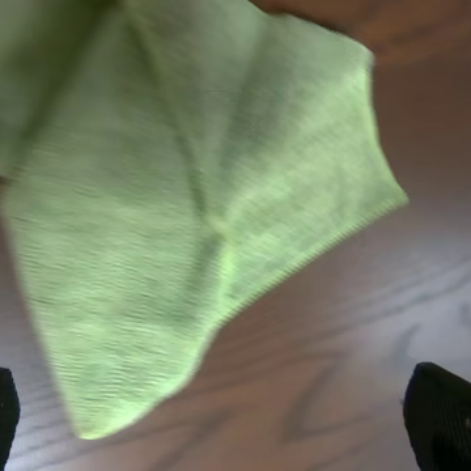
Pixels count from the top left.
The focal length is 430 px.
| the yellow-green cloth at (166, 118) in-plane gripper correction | 0.01 meters to the left, 0.04 meters up |
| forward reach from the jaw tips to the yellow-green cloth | 0.11 meters |
